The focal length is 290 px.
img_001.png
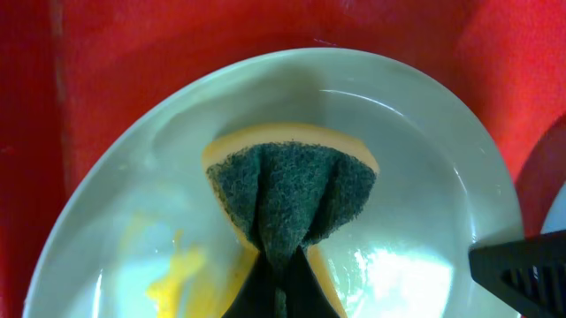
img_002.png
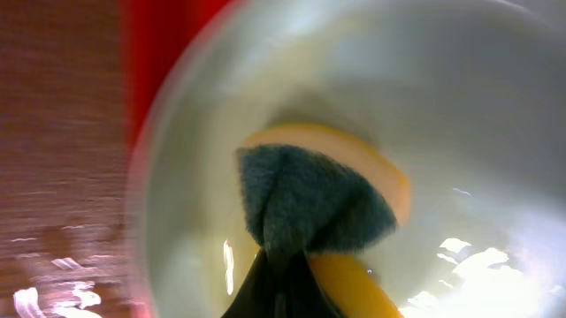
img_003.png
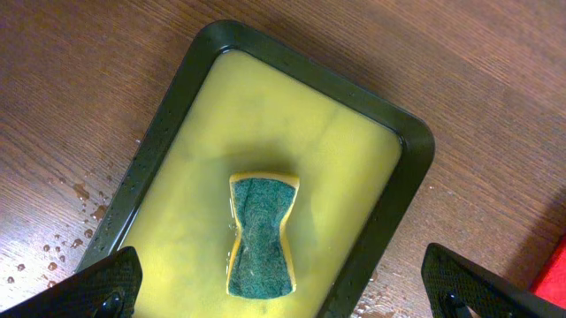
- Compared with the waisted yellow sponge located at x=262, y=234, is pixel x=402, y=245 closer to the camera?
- No.
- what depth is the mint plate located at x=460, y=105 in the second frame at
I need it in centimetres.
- ~11.0cm.
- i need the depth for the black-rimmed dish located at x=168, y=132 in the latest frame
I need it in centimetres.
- ~22.2cm.
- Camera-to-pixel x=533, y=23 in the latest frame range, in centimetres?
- ~24.6cm.
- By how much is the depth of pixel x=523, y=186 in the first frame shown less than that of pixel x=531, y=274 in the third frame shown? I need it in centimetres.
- 9.2cm.
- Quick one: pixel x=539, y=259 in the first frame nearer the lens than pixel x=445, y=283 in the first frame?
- Yes.
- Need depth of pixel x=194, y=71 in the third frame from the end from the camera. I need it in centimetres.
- ~10.4cm.
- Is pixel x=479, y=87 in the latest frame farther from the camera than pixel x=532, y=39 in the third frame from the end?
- Yes.
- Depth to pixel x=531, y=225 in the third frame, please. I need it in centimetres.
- ~25.0cm.
